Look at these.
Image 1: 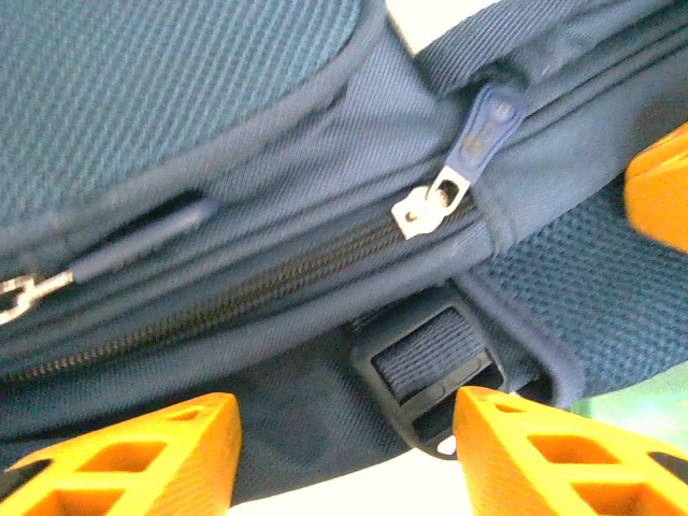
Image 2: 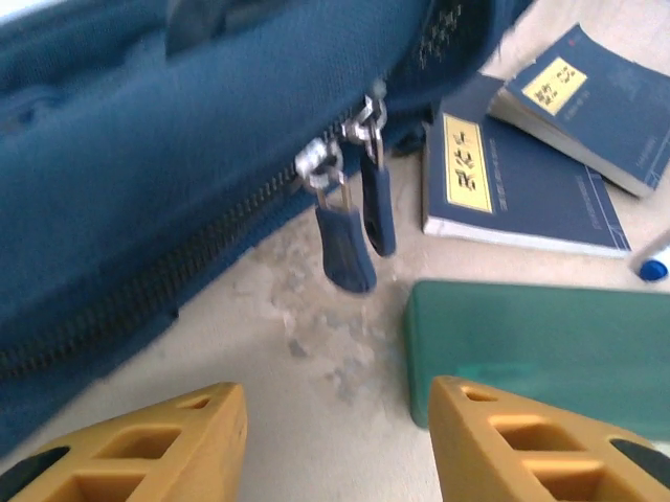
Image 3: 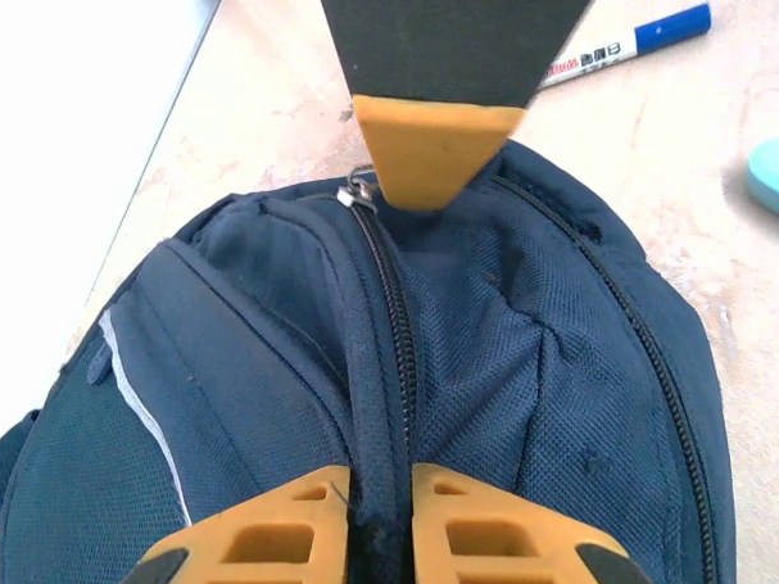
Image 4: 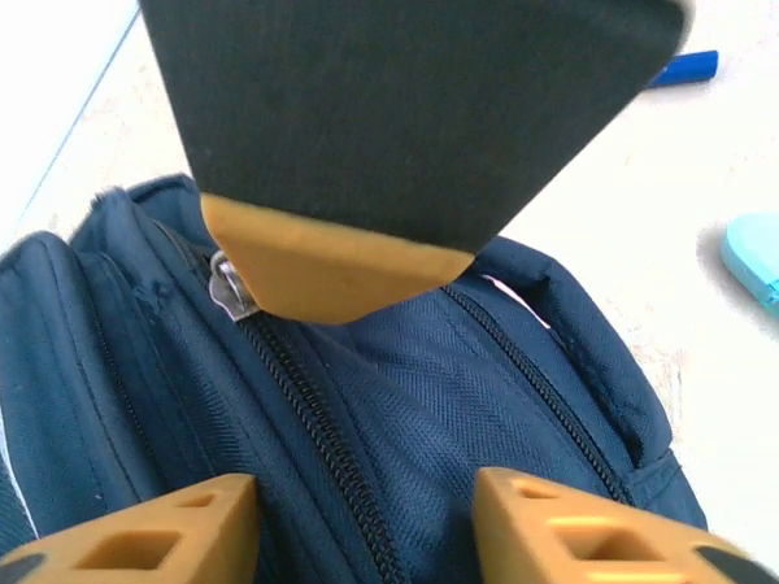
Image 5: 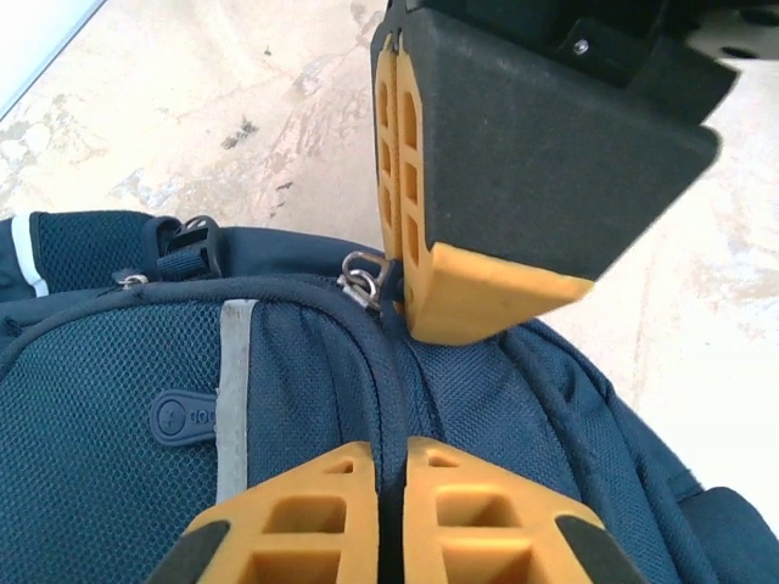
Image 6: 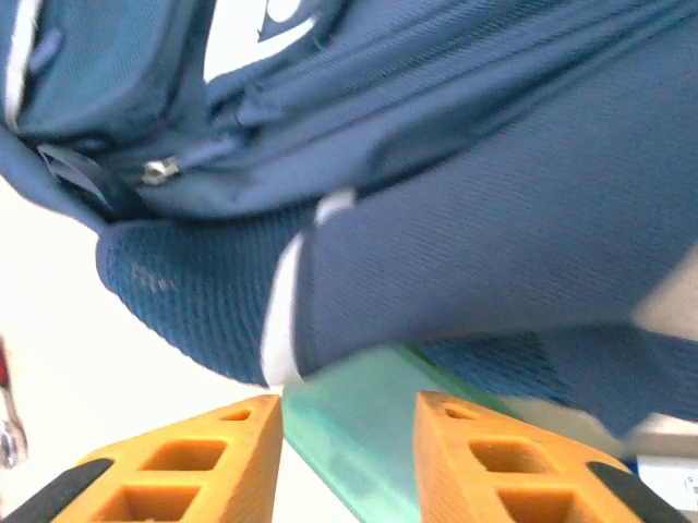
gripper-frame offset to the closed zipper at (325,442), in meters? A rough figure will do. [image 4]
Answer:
0.01 left, then 0.00 up, then 0.01 forward
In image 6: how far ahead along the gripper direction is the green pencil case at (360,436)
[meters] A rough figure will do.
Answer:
0.06
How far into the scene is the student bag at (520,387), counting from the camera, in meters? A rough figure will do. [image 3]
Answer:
0.11
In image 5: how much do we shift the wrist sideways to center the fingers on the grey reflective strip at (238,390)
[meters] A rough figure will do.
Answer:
0.04 left
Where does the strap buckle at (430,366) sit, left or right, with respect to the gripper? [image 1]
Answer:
right
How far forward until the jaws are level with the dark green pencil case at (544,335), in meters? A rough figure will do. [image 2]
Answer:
0.09
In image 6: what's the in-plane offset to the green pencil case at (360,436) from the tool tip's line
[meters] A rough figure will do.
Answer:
0.00 right, then 0.07 down
